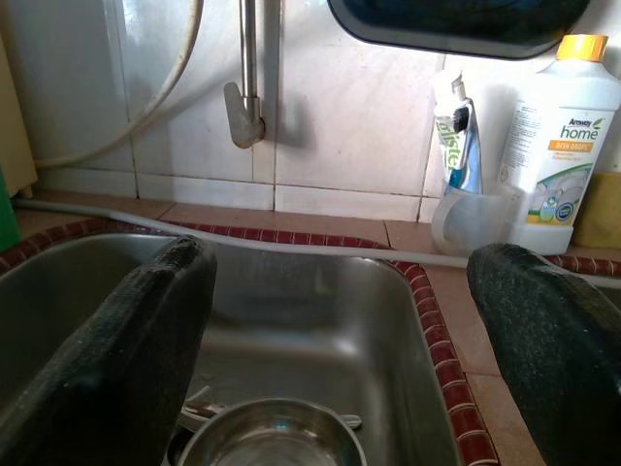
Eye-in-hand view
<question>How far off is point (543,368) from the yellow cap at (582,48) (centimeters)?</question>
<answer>44.0</answer>
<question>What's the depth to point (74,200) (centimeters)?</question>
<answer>51.6</answer>
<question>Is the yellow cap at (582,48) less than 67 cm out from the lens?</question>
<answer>Yes.</answer>
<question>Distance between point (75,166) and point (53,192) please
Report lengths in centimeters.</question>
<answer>4.8</answer>
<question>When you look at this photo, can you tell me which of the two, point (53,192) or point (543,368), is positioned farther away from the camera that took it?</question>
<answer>point (53,192)</answer>
